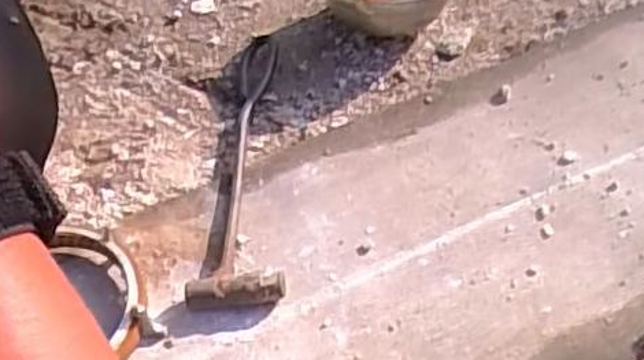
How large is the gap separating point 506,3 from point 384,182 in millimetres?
237

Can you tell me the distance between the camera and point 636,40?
73.5cm

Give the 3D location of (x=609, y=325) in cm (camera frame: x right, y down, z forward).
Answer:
(20.2, 10.2, 58.7)

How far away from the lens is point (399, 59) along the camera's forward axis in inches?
30.45

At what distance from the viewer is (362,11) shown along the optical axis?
75.4 cm

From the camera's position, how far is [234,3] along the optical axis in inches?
34.17

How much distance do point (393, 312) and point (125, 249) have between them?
22.0 cm

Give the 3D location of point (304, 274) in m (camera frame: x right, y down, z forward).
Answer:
(-0.013, 0.073, 0.649)

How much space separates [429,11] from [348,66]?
0.295ft

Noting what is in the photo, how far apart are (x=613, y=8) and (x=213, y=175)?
0.392 metres

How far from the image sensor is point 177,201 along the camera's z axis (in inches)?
28.39

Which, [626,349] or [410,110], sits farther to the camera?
[410,110]

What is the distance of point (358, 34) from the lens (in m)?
0.796

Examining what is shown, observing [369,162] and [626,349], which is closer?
[626,349]

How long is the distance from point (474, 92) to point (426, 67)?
0.182ft

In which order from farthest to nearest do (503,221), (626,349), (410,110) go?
(410,110)
(503,221)
(626,349)

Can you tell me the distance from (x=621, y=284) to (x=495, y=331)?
9.9 centimetres

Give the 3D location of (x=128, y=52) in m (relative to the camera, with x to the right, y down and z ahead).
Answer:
(-0.197, -0.130, 0.856)

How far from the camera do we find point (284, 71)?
793mm

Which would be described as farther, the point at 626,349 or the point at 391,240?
the point at 391,240

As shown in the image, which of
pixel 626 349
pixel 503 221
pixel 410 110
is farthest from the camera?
pixel 410 110

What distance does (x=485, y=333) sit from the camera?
1.959 feet

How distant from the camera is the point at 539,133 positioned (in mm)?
693
